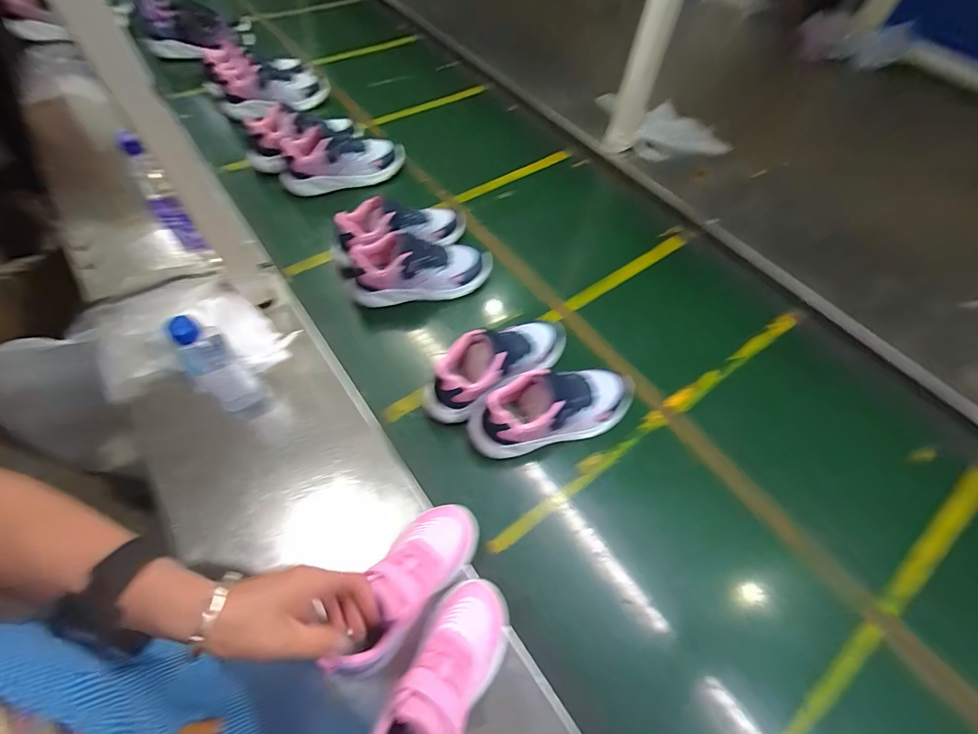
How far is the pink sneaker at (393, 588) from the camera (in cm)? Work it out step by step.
Edge pixels: (465, 507), (330, 673)
Physical size across the view ≈ 22.8 cm
Size in the image = sqrt((465 - 330)^2 + (673 - 507)^2) = 214 px
Focal length ≈ 420 px
Depth = focal length * physical size / size in the image = 420 * 22.8 / 214 = 44.7 cm
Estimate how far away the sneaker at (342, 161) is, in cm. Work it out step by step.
Edge pixels: (279, 174), (404, 150)
Physical size across the view ≈ 26.4 cm
Size in the image = sqrt((404 - 279)^2 + (174 - 150)^2) = 127 px
Depth = focal length * physical size / size in the image = 420 * 26.4 / 127 = 87.3 cm
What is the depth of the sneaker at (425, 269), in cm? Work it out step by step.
Edge pixels: (341, 275), (491, 258)
Physical size across the view ≈ 26.2 cm
Size in the image = sqrt((491 - 341)^2 + (275 - 258)^2) = 151 px
Depth = focal length * physical size / size in the image = 420 * 26.2 / 151 = 72.9 cm
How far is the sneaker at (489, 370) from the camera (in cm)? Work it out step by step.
Edge pixels: (425, 412), (562, 326)
Physical size across the view ≈ 24.0 cm
Size in the image = sqrt((562 - 425)^2 + (412 - 326)^2) = 162 px
Depth = focal length * physical size / size in the image = 420 * 24.0 / 162 = 62.2 cm
